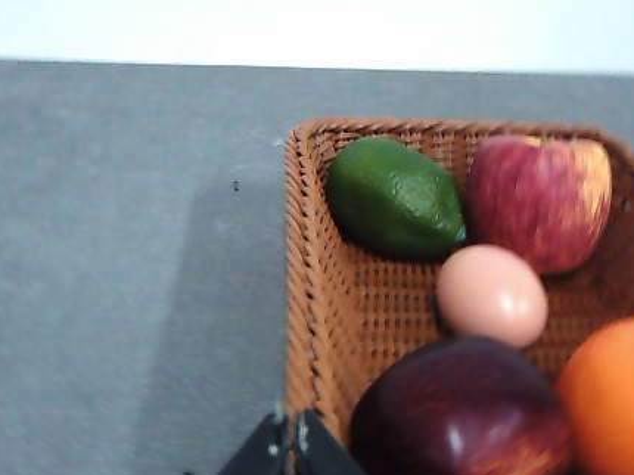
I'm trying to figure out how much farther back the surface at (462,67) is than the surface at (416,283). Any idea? Subtracting the depth of the surface at (416,283) from that of the surface at (462,67) gives 36.3cm.
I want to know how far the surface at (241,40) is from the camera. Measured from the camera, the surface at (241,40) is 69.2cm away.
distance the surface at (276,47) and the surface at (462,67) The distance from the surface at (276,47) to the surface at (462,67) is 19.6cm.
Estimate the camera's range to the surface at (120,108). Looking through the camera, the surface at (120,108) is about 58.7cm away.
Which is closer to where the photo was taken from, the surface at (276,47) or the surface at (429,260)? Checking the surface at (276,47) against the surface at (429,260), the one with less depth is the surface at (429,260).
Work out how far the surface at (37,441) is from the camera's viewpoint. From where the picture was taken, the surface at (37,441) is about 26.2cm away.
